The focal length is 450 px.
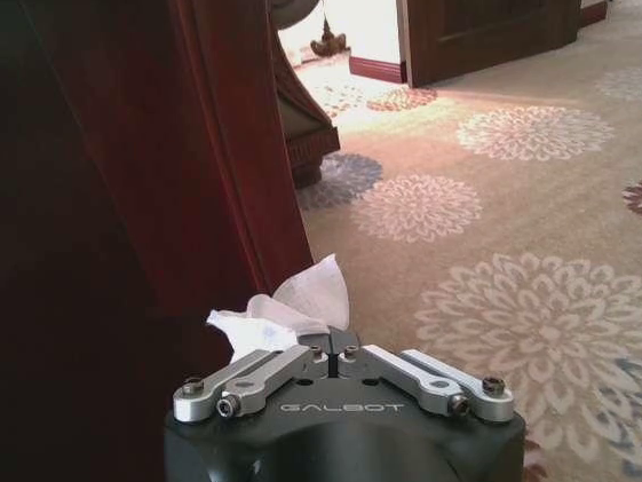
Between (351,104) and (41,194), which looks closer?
(41,194)

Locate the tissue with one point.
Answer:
[286, 302]

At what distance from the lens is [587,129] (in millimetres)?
1320

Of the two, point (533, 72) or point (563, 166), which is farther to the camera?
point (533, 72)

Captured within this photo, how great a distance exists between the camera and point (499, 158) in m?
1.269

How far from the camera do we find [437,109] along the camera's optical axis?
1.670 meters

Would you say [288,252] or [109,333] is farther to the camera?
[109,333]

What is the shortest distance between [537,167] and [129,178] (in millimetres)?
1010

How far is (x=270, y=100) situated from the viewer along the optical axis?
0.387 metres

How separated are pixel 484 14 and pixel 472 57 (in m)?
0.172

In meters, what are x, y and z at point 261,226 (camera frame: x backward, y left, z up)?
(-0.449, 0.060, 0.015)

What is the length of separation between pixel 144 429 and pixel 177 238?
1.044 ft

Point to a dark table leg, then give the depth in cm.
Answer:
(230, 129), 38.7 cm

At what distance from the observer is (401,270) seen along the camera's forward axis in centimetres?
93.8

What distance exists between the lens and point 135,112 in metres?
0.672

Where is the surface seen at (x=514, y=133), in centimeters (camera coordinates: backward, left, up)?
(-138.6, -59.4, 33.1)

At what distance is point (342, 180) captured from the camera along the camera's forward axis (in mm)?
1328

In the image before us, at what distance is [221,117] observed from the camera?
377 mm

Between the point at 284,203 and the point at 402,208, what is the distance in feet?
2.398
